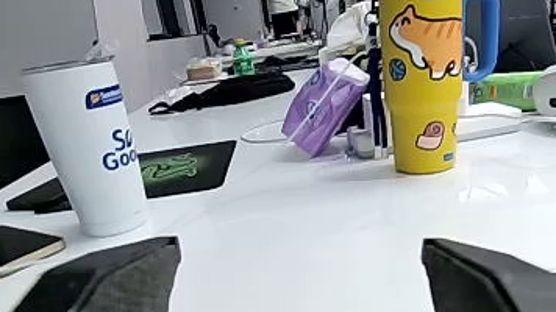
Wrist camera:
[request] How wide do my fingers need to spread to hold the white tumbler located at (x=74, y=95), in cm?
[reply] 7.6 cm
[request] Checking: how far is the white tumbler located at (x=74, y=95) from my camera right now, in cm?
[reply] 42.2 cm
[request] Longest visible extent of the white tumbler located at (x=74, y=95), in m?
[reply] 0.164 m
